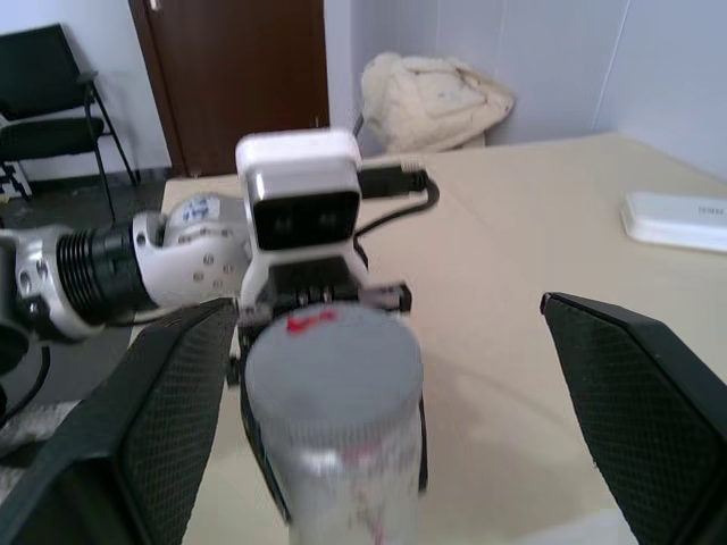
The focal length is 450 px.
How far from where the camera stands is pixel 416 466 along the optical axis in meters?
0.120

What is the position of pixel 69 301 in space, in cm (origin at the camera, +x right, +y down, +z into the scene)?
(-15.7, 1.9, 24.8)

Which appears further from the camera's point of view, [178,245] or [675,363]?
[178,245]

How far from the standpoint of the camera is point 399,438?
106 mm

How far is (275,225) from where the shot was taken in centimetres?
17.4

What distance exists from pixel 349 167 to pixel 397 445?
4.10 inches

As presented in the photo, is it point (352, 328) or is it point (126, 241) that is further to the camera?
point (126, 241)

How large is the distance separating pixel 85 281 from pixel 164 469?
219 mm

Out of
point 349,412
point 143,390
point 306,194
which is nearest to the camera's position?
point 143,390

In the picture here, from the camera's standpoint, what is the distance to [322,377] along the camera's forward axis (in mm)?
108

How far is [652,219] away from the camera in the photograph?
51.0 centimetres

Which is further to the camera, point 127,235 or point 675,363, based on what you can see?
point 127,235

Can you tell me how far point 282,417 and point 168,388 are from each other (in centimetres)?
3.8

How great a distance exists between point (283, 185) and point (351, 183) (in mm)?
25

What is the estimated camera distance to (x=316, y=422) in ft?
0.323

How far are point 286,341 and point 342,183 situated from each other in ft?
0.230

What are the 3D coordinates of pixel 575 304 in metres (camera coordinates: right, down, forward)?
(0.046, 0.008, 0.092)

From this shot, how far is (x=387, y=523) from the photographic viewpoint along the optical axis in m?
0.119

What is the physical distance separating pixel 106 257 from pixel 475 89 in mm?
1150

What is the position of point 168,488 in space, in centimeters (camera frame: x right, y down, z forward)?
(-2.8, 3.3, 6.6)

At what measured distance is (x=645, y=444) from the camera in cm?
6.8

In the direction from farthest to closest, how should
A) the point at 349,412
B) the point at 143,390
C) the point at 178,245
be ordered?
the point at 178,245 → the point at 349,412 → the point at 143,390

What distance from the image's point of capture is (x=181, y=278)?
0.250 metres
